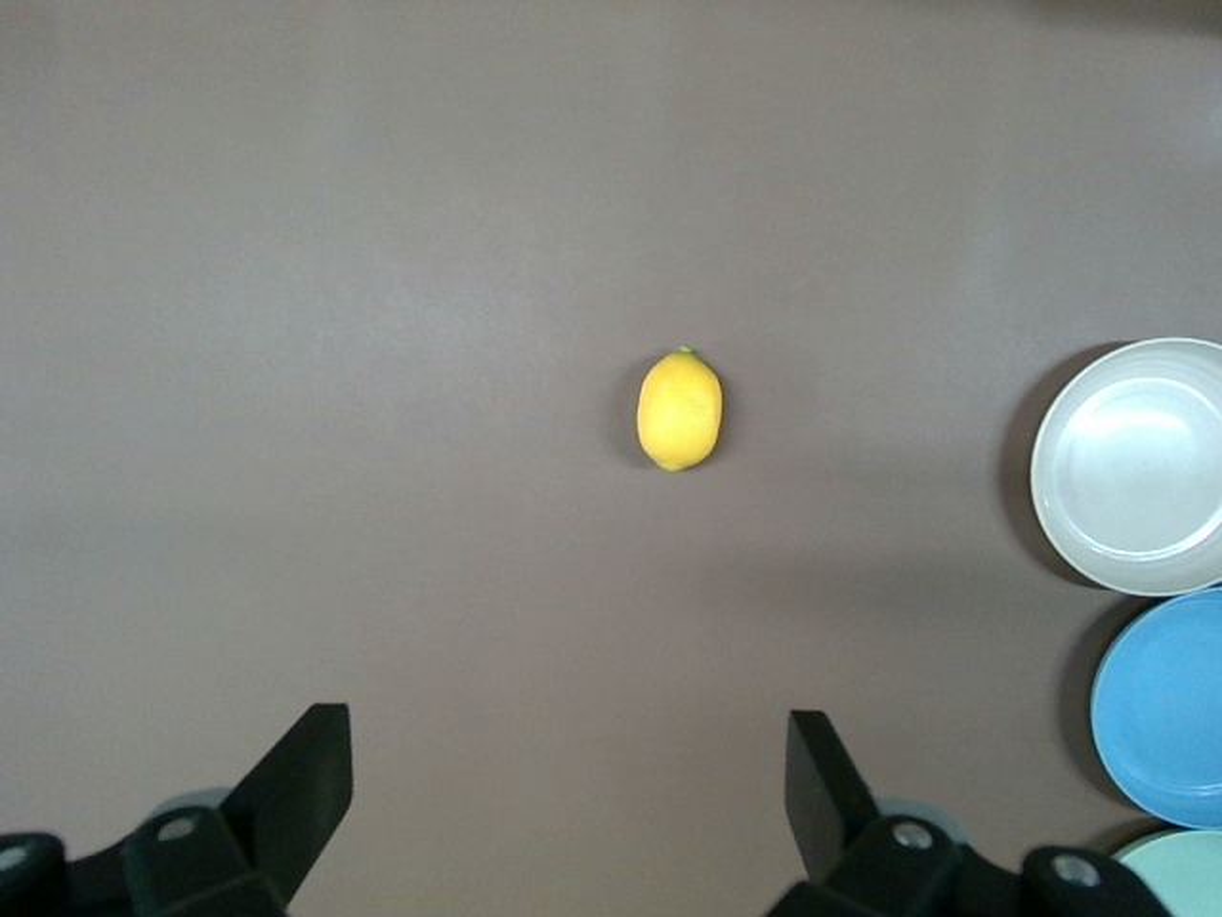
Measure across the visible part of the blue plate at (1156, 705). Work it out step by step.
Real span ≈ 17.2 cm
Opposite edges: (1157, 606), (1157, 816)
Span in the image = 816 − 606 = 210 px
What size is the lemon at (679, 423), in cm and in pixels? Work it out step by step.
Real span ≈ 9.1 cm
Opposite edges: (679, 348), (679, 469)
Span in the image = 469 − 348 = 121 px
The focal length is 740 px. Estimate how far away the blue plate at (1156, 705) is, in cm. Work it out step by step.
Depth = focal length × real span ÷ span in the image = 740 × 17.2 ÷ 210 = 60.6 cm
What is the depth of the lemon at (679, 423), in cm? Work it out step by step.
Depth = focal length × real span ÷ span in the image = 740 × 9.1 ÷ 121 = 55.7 cm
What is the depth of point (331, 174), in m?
0.587
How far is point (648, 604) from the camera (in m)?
0.611
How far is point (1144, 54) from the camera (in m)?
0.556
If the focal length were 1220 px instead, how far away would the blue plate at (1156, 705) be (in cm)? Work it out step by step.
Depth = focal length × real span ÷ span in the image = 1220 × 17.2 ÷ 210 = 99.9 cm
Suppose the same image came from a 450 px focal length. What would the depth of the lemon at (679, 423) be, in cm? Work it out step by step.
Depth = focal length × real span ÷ span in the image = 450 × 9.1 ÷ 121 = 33.8 cm
